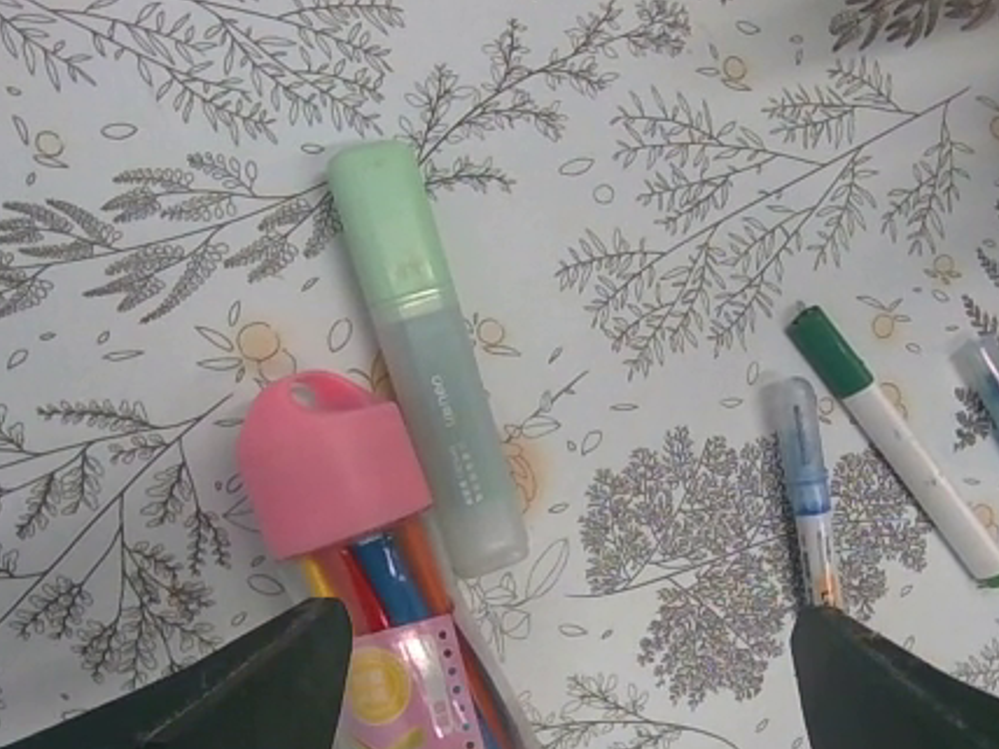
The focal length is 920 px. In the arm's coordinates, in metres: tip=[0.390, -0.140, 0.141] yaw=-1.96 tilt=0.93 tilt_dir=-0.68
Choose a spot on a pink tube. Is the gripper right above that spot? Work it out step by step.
Pink tube: at (397, 691)
Going straight down, the gripper lands at: (450, 582)
Error right in the picture ≈ -0.015 m
Error up in the picture ≈ -0.024 m
Picture right, in the arm's axes = (cos(yaw), sin(yaw)) = (cos(-1.96), sin(-1.96)) = (-0.379, -0.925)
Picture up, in the arm's axes = (-sin(yaw), cos(yaw)) = (0.925, -0.379)
Move = error right * picture right + error up * picture up = -0.015 * (-0.379, -0.925) + (-0.024) * (0.925, -0.379) = (-0.017, 0.023) m
Goal = tip + move = (0.390, -0.140) + (-0.017, 0.023) = (0.373, -0.117) m
Distance to move = sqrt((-0.017)^2 + 0.023^2) = 0.029 m
Lined up (within 0.02 m)? 0.029 >= 0.02, so no
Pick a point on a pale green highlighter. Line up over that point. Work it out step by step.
Pale green highlighter: at (428, 365)
Going straight down, the gripper lands at: (450, 582)
Error right in the picture ≈ -0.003 m
Error up in the picture ≈ 0.056 m
Picture right, in the arm's axes = (cos(yaw), sin(yaw)) = (cos(-1.96), sin(-1.96)) = (-0.379, -0.925)
Picture up, in the arm's axes = (-sin(yaw), cos(yaw)) = (0.925, -0.379)
Move = error right * picture right + error up * picture up = -0.003 * (-0.379, -0.925) + 0.056 * (0.925, -0.379) = (0.053, -0.018) m
Goal = tip + move = (0.390, -0.140) + (0.053, -0.018) = (0.443, -0.158) m
Distance to move = sqrt(0.053^2 + (-0.018)^2) = 0.056 m
Lined up to begin with (within 0.02 m)? 0.056 >= 0.02, so no
